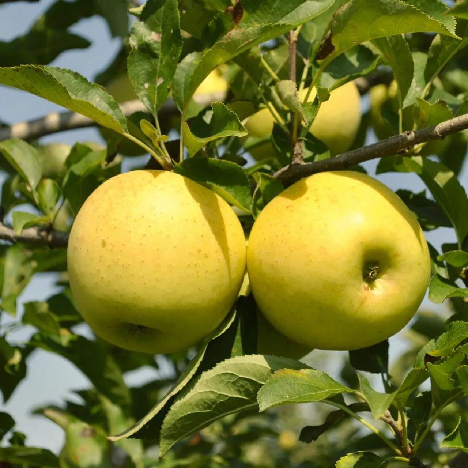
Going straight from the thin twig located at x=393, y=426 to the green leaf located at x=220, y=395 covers three inches.
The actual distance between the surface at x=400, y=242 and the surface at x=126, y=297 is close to five inches.
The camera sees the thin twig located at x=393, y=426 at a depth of eighteen inches.
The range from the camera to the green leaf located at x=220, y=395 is sixteen inches.
